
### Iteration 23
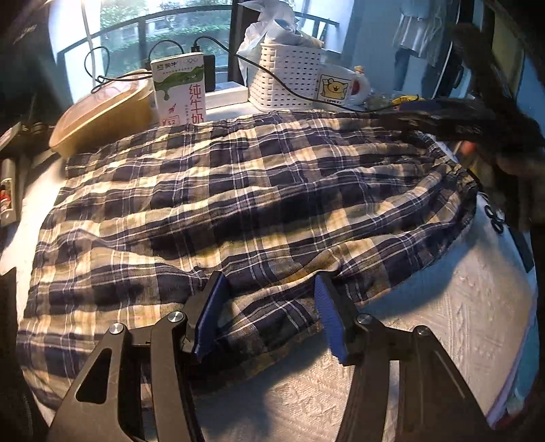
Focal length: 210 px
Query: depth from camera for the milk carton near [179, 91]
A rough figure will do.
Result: 20 cm
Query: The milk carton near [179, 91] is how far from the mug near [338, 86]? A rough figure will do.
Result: 26 cm
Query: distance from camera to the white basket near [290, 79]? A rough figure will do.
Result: 26 cm

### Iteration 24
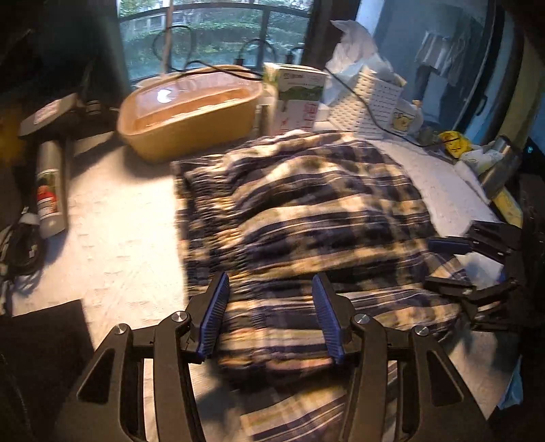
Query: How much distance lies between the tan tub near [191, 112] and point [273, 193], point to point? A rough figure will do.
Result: 12 cm
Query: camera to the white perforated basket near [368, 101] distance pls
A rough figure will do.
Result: 26 cm
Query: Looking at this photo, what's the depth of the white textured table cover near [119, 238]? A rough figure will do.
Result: 15 cm
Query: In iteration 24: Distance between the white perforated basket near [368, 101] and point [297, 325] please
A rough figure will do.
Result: 32 cm

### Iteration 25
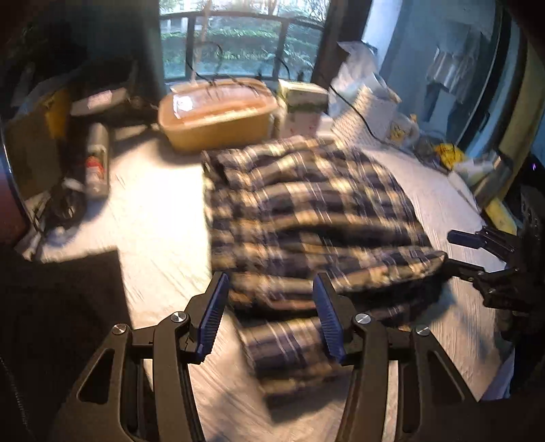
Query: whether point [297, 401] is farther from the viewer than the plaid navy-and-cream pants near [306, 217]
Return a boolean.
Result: false
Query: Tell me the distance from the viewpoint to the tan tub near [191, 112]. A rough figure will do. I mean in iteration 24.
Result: 17 cm
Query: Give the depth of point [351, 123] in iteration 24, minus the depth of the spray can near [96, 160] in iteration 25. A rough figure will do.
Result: 13 cm
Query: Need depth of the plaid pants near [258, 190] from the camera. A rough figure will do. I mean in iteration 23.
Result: 15 cm
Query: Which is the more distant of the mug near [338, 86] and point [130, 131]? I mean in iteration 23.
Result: the mug near [338, 86]
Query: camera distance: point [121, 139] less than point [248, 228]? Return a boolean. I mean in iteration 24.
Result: false
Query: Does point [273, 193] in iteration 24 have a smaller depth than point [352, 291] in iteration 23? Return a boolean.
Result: false
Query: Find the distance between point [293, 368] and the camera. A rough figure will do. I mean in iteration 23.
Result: 10 cm
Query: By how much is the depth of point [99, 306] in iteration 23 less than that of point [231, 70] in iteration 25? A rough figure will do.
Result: 143 cm
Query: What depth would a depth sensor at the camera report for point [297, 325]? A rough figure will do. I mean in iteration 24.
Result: 10 cm
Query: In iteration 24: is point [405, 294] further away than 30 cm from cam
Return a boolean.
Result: false
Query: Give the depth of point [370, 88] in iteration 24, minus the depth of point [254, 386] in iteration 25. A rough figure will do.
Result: 12 cm
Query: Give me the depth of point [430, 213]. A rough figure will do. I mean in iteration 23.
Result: 16 cm
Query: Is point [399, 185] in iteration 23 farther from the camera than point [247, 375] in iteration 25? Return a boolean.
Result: true
